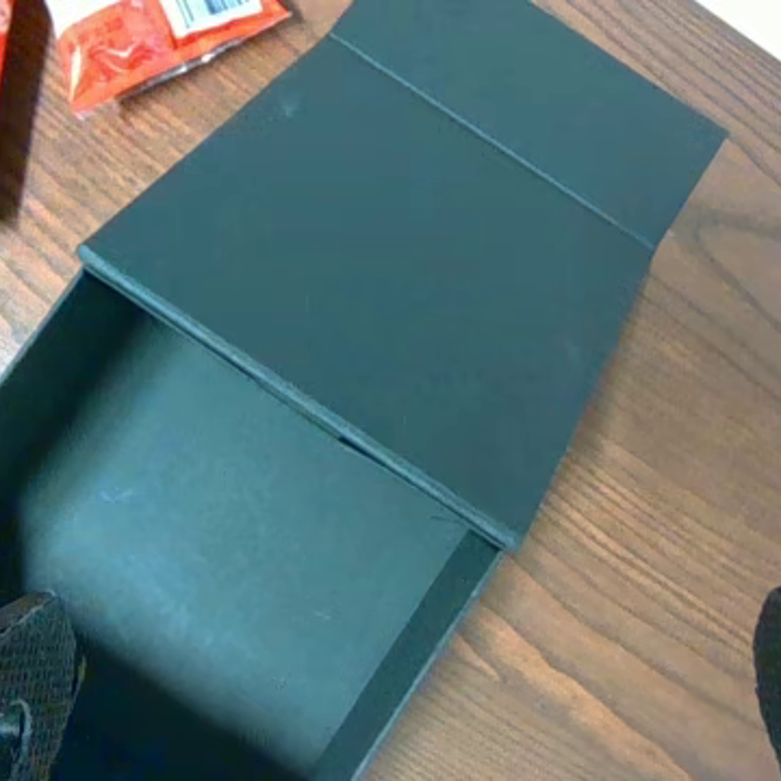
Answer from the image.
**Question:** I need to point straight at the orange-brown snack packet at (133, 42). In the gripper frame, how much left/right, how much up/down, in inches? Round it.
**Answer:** Left: 5 in, up: 3 in

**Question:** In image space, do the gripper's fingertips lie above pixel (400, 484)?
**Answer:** No

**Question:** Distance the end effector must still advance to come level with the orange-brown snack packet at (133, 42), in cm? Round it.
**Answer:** Roughly 29 cm

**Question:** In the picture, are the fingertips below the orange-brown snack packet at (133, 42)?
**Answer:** Yes

